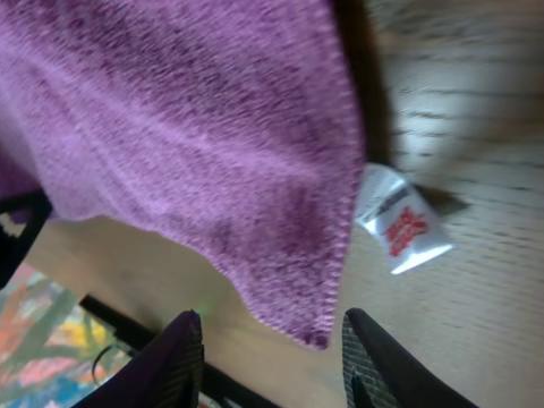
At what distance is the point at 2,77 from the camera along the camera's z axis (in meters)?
0.172

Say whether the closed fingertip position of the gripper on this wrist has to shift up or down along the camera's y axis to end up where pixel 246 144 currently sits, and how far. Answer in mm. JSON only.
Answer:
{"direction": "up", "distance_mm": 51}

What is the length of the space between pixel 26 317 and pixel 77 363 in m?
0.273

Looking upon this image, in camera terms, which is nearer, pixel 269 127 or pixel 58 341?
pixel 269 127

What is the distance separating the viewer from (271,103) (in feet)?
0.307

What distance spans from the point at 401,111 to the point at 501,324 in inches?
3.09

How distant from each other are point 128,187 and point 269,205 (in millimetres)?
87

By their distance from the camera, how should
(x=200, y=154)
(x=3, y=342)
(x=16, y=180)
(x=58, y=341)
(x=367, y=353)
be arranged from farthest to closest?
(x=58, y=341)
(x=3, y=342)
(x=16, y=180)
(x=200, y=154)
(x=367, y=353)

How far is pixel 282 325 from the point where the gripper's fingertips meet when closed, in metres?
0.013

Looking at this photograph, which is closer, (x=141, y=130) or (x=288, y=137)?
(x=288, y=137)

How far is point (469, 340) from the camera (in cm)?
12.9

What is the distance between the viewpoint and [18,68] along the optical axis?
0.157m

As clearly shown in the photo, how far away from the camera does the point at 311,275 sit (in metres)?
0.097

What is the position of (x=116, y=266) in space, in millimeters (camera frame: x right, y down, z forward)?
(-143, 57, 334)

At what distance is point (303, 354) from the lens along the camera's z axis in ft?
0.751

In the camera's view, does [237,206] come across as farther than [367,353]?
Yes

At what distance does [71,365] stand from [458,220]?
1.480 metres

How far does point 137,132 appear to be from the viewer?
5.59 inches

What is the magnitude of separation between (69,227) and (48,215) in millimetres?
55

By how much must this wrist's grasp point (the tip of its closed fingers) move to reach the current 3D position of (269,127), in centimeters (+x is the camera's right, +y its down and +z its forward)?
(0.1, -5.5, 0.2)

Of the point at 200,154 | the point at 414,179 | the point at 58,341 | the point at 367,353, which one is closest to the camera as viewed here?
the point at 367,353

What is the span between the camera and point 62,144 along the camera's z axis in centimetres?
17.9

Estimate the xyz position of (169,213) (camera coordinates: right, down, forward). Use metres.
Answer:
(-0.049, 0.005, 0.176)

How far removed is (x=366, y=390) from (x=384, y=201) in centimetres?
4.8

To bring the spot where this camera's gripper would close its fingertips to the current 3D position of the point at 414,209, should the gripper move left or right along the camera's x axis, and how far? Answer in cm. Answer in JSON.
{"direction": "right", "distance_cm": 3.9}

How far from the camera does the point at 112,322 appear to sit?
1.705ft

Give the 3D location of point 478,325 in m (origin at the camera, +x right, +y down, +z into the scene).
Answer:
(0.068, 0.040, 0.120)
